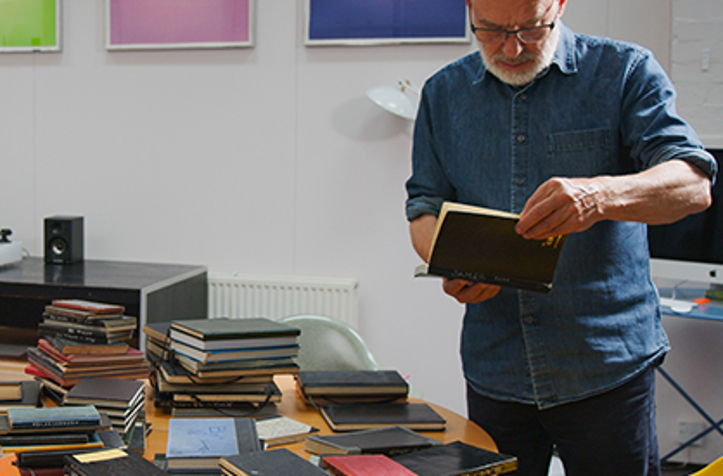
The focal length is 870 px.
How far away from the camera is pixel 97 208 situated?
12.8ft

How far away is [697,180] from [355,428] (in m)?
0.81

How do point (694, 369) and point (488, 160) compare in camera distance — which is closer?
point (488, 160)

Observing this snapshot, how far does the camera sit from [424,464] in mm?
1547

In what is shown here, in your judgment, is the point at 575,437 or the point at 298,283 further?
the point at 298,283

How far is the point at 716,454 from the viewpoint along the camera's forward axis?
12.0 ft

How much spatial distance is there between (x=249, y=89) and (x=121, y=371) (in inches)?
82.4

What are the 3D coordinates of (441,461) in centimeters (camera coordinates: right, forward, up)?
(14, 157, -40)

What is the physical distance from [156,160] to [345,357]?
1651 millimetres

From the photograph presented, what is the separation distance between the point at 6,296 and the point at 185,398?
6.89 ft

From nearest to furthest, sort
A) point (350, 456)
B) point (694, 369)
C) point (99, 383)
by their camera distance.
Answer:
point (350, 456) → point (99, 383) → point (694, 369)

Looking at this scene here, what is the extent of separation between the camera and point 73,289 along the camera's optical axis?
3.20 meters

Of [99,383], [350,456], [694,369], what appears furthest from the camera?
[694,369]

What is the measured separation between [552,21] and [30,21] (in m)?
2.83

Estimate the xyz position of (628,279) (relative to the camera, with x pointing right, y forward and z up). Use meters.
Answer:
(0.55, 1.85, -0.09)

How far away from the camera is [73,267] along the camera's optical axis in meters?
3.64

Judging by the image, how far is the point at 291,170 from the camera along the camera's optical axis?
12.4 feet

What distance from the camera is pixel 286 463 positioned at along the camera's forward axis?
1.28 m

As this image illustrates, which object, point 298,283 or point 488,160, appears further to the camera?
point 298,283

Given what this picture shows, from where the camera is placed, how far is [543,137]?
6.17 ft

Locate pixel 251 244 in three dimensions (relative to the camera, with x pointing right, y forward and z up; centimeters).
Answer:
(-48, 382, -3)

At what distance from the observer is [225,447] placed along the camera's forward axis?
4.82ft

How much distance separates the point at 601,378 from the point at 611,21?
213cm
